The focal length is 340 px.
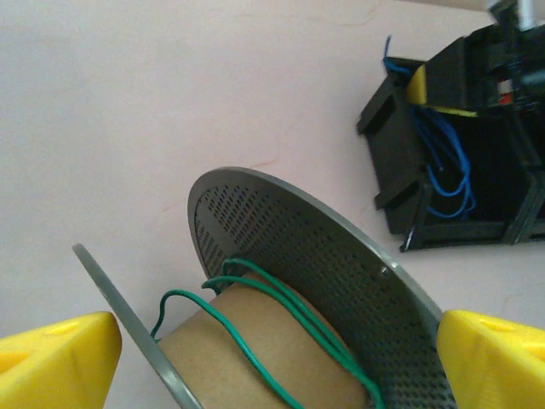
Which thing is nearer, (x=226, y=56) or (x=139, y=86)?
(x=139, y=86)

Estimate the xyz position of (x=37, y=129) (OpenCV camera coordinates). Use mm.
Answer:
(-210, -67, 297)

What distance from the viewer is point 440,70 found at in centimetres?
27.3

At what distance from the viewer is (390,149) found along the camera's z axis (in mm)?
321

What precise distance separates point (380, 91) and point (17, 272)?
347 millimetres

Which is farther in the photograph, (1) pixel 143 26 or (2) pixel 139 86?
(1) pixel 143 26

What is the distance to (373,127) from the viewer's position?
1.163 feet

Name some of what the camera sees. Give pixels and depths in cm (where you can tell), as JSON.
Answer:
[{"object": "grey spool", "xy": [323, 255]}, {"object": "green cable", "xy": [268, 290]}, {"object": "black tray", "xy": [391, 145], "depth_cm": 31.9}]

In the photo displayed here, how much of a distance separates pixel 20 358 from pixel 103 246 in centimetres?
21.3

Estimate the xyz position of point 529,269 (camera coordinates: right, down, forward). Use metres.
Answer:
(0.271, 0.069, 0.350)

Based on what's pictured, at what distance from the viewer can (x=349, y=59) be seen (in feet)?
1.378

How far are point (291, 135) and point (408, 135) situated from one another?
0.387 ft

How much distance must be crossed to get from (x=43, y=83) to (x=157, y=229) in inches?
7.28

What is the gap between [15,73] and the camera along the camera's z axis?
0.313 m

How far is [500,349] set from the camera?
0.070 meters

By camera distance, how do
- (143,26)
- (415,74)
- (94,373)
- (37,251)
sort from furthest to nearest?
(143,26), (415,74), (37,251), (94,373)

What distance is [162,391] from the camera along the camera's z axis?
23.8 centimetres

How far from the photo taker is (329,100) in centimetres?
38.5
